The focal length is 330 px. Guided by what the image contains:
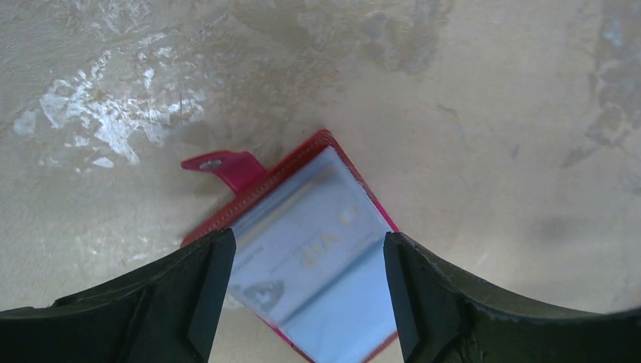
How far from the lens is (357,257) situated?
0.669 feet

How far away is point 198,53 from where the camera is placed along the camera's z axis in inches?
6.06

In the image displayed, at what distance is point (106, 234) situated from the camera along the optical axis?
0.164 m

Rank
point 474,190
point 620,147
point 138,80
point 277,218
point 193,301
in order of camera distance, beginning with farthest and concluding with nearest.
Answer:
point 620,147 > point 474,190 > point 277,218 > point 138,80 > point 193,301

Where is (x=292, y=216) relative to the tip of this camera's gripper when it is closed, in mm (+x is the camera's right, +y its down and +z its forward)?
(-10, -6, 34)

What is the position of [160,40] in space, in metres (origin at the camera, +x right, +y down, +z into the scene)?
(-0.076, -0.066, 0.148)

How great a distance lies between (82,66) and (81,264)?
0.319 feet

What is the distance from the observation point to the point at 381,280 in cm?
21.7

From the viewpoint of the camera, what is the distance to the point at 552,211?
0.263 meters

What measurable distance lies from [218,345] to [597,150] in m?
0.319

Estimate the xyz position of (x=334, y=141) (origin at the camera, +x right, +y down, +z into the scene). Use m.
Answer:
(0.005, -0.025, 0.187)

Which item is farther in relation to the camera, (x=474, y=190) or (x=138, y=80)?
(x=474, y=190)

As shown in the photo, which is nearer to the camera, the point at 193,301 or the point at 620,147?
the point at 193,301

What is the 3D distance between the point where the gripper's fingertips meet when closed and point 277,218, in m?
0.037

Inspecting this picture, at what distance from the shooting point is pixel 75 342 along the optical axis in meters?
0.053

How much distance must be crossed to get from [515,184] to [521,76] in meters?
0.077

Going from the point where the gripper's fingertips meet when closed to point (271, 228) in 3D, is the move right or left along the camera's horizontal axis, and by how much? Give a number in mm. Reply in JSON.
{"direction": "left", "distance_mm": 22}

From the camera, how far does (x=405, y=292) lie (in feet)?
0.367

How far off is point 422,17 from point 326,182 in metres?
0.109

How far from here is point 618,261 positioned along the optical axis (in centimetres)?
31.3

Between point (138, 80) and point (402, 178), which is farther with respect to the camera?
point (402, 178)

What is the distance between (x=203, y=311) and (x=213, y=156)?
84mm

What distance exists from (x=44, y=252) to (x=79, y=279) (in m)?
0.021

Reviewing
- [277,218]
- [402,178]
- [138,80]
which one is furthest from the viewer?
[402,178]

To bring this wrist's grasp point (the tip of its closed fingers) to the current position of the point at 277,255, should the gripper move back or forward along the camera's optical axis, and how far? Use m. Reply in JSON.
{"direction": "forward", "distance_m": 0.037}

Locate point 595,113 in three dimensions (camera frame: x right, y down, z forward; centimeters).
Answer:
(20.7, -5.4, 24.7)

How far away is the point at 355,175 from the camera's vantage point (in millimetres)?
194
